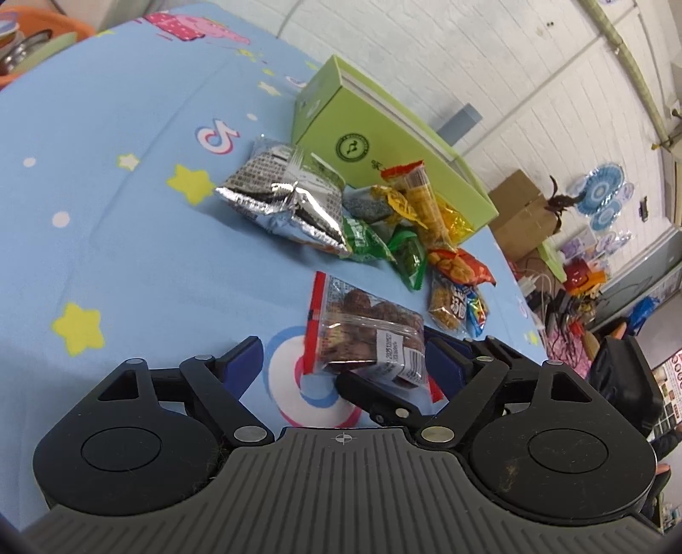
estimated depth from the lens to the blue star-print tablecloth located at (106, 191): 5.9 inches
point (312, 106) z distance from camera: 12.5 inches
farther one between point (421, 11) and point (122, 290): Point (421, 11)
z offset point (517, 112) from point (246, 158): 22.1 inches
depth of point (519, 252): 43.6 inches
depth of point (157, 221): 6.6 inches
